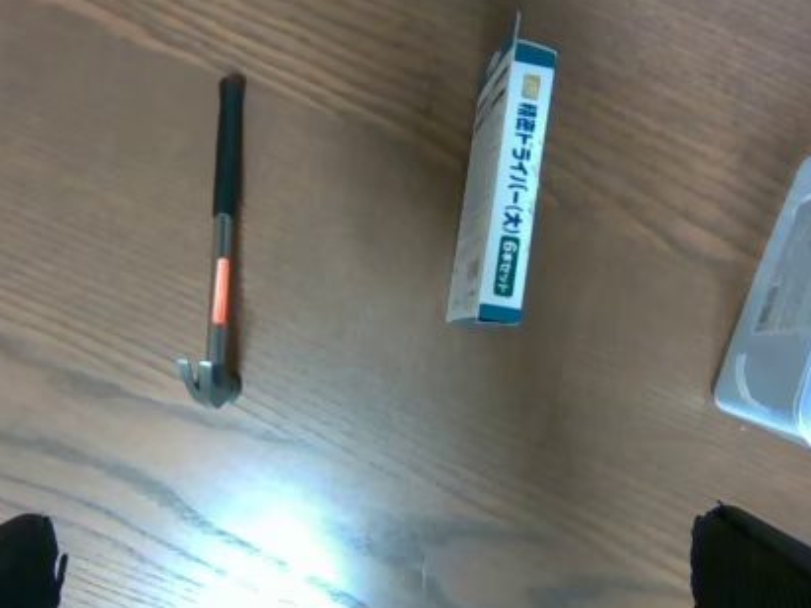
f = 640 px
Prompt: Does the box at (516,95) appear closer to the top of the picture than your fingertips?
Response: yes

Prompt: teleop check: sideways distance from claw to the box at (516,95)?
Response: 2.6 in to the right

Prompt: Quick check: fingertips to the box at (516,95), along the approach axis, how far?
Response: 9.6 in

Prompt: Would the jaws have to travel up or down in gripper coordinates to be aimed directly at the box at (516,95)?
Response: up

